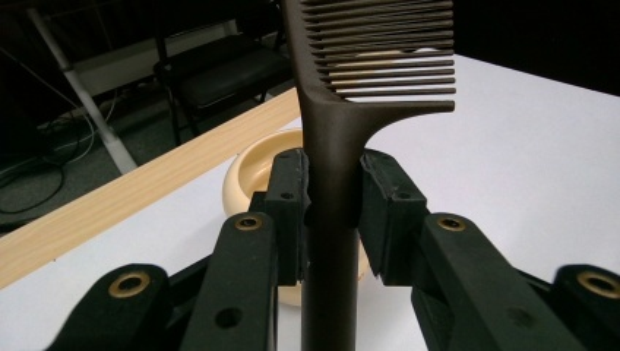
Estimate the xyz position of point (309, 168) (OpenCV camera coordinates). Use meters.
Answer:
(0.000, -0.002, 0.101)

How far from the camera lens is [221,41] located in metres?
1.22

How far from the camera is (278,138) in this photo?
22.9 cm

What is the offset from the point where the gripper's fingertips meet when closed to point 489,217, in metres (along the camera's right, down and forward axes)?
(0.150, 0.031, 0.168)

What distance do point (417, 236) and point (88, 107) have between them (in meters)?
1.62

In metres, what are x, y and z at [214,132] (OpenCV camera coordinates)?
(-0.133, -0.060, 0.447)

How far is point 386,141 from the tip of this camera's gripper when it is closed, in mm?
273

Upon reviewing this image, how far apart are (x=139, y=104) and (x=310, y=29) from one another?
1941 millimetres

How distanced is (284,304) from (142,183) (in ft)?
0.81

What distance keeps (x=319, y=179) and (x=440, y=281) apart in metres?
0.05

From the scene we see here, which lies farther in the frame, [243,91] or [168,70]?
[243,91]

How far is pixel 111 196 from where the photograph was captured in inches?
14.31

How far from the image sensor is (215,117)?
1.59 metres

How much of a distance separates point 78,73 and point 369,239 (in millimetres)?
1584

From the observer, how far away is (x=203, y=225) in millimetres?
296

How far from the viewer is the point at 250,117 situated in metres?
0.47

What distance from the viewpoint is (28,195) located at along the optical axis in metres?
1.29

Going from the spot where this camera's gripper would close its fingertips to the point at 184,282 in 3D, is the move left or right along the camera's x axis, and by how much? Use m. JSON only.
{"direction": "left", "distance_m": 0.038}

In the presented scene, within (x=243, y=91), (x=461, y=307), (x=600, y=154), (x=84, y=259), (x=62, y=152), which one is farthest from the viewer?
(x=62, y=152)

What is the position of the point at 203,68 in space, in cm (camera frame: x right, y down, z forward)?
(-35.5, -36.2, 107.0)

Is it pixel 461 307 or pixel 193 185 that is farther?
pixel 193 185

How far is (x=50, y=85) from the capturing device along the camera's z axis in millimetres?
1399

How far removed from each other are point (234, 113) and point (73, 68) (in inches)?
26.35

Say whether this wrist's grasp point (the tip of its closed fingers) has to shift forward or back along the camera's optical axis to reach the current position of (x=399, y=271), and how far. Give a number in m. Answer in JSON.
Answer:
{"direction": "back", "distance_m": 0.031}

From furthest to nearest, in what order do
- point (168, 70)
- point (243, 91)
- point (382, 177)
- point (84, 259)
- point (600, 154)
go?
point (243, 91) → point (168, 70) → point (600, 154) → point (84, 259) → point (382, 177)

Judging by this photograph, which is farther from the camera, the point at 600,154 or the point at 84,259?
the point at 600,154

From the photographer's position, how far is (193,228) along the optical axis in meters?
0.29
